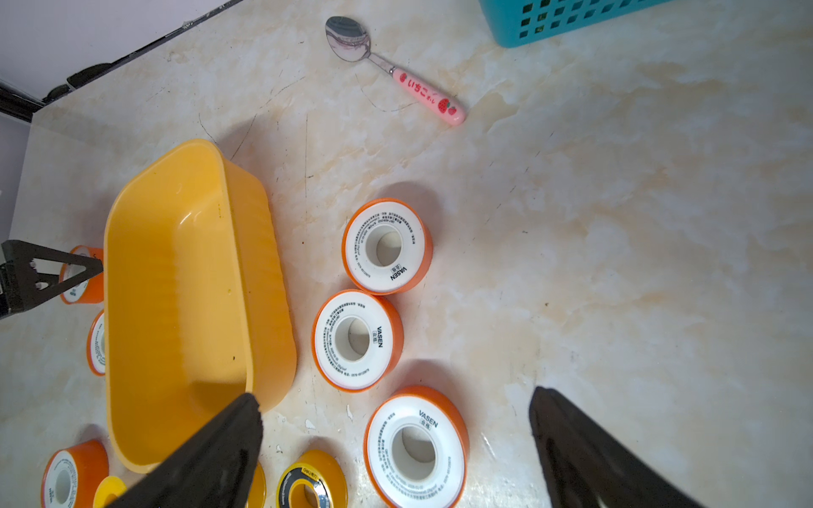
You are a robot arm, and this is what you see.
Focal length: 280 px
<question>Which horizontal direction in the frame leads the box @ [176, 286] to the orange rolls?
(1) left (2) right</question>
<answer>2</answer>
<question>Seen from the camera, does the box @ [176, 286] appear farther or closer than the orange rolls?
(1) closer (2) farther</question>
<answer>2</answer>
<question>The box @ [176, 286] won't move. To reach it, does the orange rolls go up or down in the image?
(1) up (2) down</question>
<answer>1</answer>
